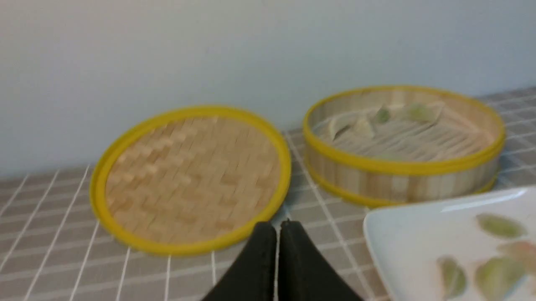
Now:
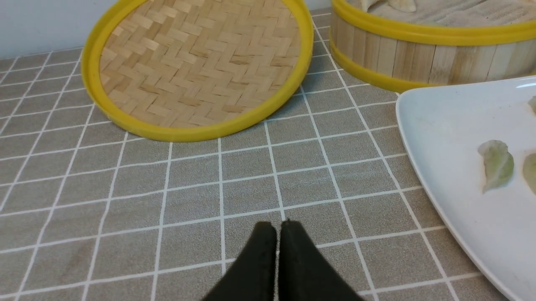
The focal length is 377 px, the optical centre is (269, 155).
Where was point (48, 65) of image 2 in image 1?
[55, 184]
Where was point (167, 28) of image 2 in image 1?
[165, 154]
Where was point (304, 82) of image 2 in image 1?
[285, 199]
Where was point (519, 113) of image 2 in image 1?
[466, 228]
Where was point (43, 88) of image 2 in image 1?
[51, 206]
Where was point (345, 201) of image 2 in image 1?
out of view
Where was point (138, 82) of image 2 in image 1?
[140, 203]
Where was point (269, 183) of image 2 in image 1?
hidden
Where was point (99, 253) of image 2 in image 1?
out of view
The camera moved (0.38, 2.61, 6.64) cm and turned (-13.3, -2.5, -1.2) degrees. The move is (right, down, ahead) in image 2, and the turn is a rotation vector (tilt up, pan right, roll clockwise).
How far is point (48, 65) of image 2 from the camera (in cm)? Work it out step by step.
Same point in image 1: (55, 184)
Lens distortion: small
Without the rotation = (55, 184) rotated by (13.3, 2.5, 1.2) degrees = (75, 92)
Disparity in x = 75 − 48 = 27 px
Pixels from centre = 75 − 269 = -194 px
Depth = (focal length × move right − pixels from centre × move ahead) / disparity = (377 × 0.38 − (-194) × 6.64) / 27 = (143.26 − (-1288.16)) / 27 = 1431.42 / 27 = 53.0 cm
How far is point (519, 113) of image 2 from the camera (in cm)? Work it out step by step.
Same point in image 1: (466, 228)
Lens distortion: small
Without the rotation = (466, 228) rotated by (13.3, 2.5, 1.2) degrees = (483, 145)
Disparity in x = 483 − 519 = -36 px
Pixels from centre = 483 − 269 = 214 px
Depth = (focal length × move right − pixels from centre × move ahead) / disparity = (377 × 0.38 − 214 × 6.64) / (-36) = (143.26 − 1420.96) / (-36) = -1277.7 / (-36) = 35.5 cm
